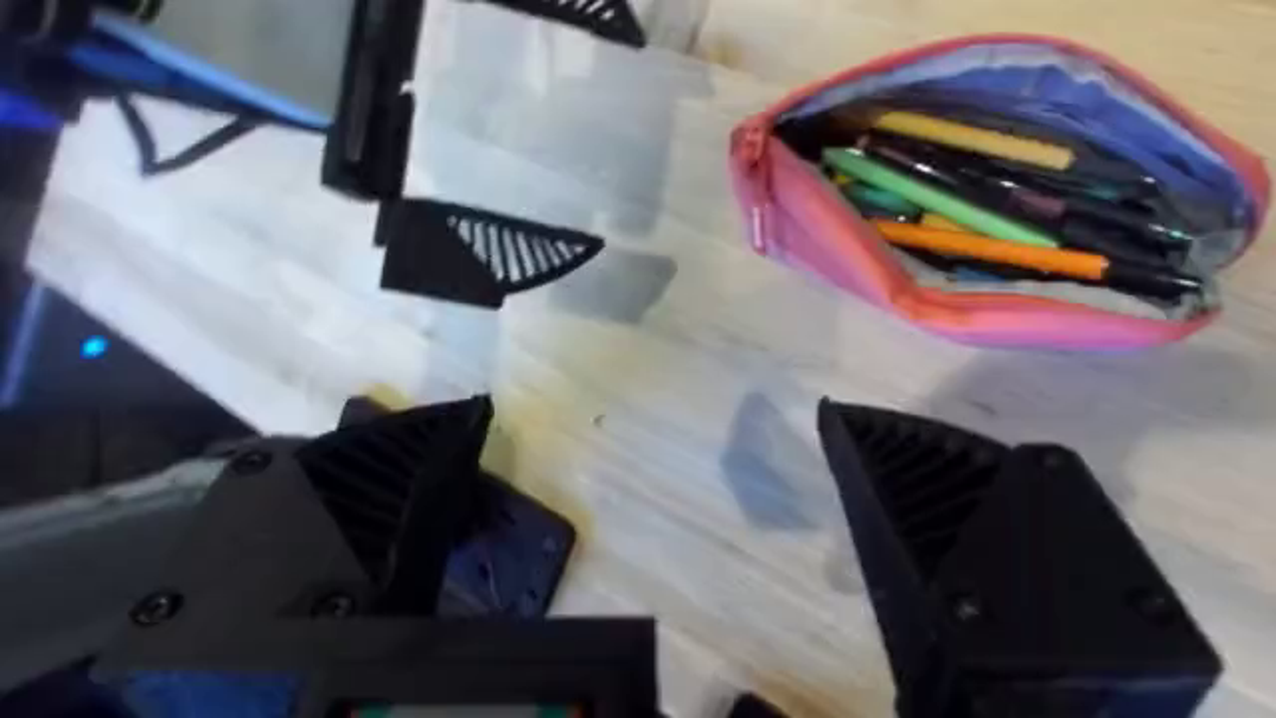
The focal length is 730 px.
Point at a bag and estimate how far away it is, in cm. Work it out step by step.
Position in the image: (1033, 80)
Edges: (798, 92), (1214, 284)
Size in pixels = √((1214 - 798)² + (284 - 92)²) = 458 px
Physical size ≈ 18.4 cm
Distance from the camera = focal length · physical size / size in pixels = 730 · 18.4 / 458 = 29.3 cm
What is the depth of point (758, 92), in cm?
41.5
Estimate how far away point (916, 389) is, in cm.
37.8
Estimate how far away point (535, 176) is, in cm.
47.4
